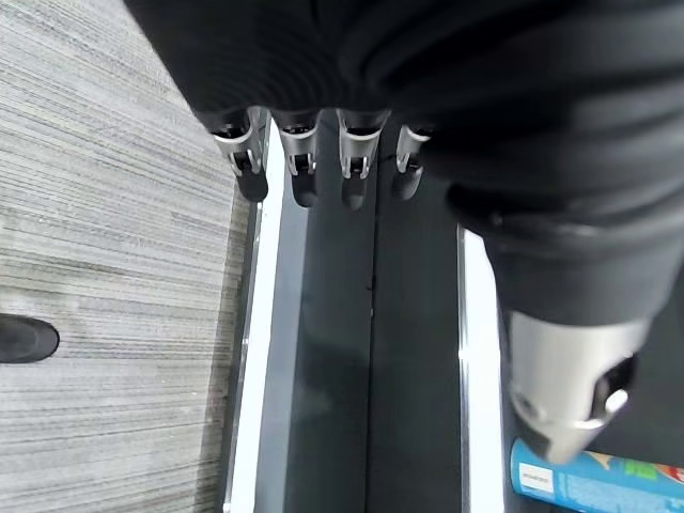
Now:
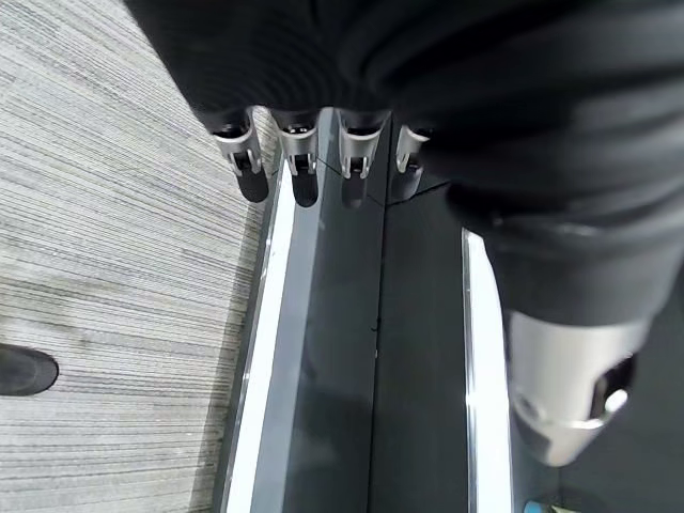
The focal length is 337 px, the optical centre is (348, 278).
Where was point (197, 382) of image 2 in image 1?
[198, 344]
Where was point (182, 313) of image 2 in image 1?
[177, 278]
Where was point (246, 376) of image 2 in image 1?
[245, 341]
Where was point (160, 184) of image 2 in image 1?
[142, 143]
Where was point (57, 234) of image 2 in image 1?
[40, 200]
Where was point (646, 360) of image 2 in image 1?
hidden
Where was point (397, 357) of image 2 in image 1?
[392, 315]
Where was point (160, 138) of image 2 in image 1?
[138, 92]
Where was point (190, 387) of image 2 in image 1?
[192, 349]
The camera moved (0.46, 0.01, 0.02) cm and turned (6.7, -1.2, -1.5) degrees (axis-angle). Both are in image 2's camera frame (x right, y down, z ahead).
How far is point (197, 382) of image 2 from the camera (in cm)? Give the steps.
Match in image 1: (198, 344)
Lens distortion: small
Corrected for the turn = (198, 344) rotated by (-6.7, 1.2, 1.5) degrees = (200, 381)
Parallax in x = 200 - 197 = 3 px, too small to triangulate
Depth: about 67.5 cm
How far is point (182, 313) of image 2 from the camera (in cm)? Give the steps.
Match in image 1: (177, 278)
Lens distortion: small
Corrected for the turn = (177, 278) rotated by (-6.7, 1.2, 1.5) degrees = (184, 313)
Parallax in x = 184 - 182 = 2 px, too small to triangulate
Depth: about 67.0 cm
